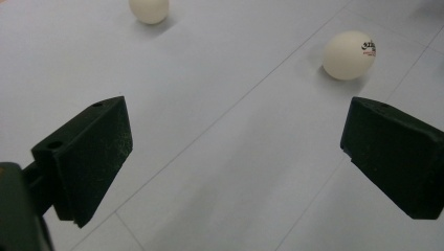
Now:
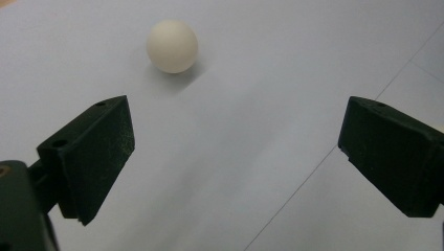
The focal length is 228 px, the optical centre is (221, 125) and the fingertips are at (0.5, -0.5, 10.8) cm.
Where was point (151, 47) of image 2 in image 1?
[133, 4]
